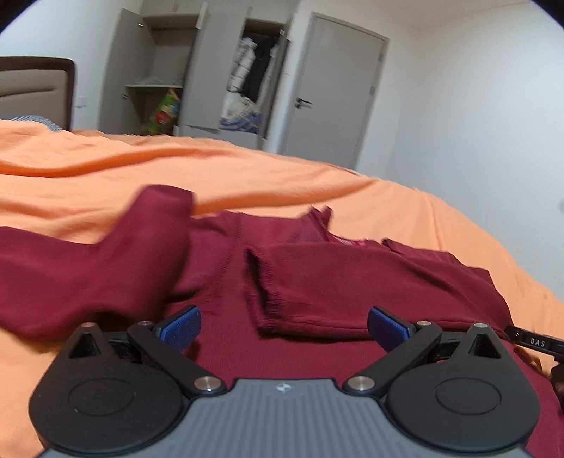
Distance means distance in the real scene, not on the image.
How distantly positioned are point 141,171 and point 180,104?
83.45 inches

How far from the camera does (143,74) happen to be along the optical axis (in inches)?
96.98

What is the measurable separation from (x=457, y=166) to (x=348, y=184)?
1.680 meters

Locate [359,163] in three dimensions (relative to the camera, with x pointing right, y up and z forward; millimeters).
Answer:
(856, 907, 2841)

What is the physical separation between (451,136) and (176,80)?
3157 mm

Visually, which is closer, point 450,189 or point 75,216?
point 75,216

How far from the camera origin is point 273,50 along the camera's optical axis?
2292mm

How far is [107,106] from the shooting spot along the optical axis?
2030 mm

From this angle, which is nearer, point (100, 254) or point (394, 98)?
point (100, 254)

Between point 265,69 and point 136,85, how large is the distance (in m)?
1.499

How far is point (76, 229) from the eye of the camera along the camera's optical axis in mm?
216

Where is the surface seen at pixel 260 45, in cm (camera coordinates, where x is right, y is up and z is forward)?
(-27.0, 218.2, 228.8)

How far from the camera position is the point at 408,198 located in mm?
674

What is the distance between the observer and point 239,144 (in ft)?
8.664

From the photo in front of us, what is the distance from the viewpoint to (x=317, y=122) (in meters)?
2.604

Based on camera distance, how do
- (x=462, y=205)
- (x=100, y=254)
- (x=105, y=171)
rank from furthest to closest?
(x=462, y=205), (x=105, y=171), (x=100, y=254)

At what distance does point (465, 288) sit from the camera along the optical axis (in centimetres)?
28.8

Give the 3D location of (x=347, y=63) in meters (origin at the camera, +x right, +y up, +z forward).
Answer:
(0.676, 1.926, 2.289)

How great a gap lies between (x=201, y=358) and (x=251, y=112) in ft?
9.175

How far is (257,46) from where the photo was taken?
2296mm

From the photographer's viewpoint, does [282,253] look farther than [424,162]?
No

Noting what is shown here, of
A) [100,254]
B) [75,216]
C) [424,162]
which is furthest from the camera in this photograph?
[424,162]

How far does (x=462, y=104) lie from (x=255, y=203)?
86.44 inches
